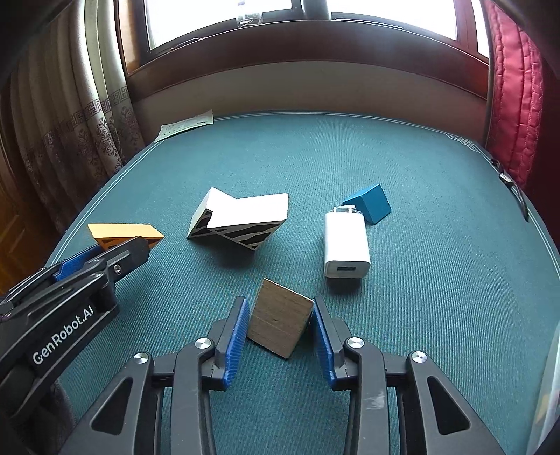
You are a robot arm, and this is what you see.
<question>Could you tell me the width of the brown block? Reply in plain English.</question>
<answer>Somewhere near 30 millimeters.</answer>
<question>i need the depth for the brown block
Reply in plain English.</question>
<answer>The camera is 109 millimeters from the brown block.</answer>
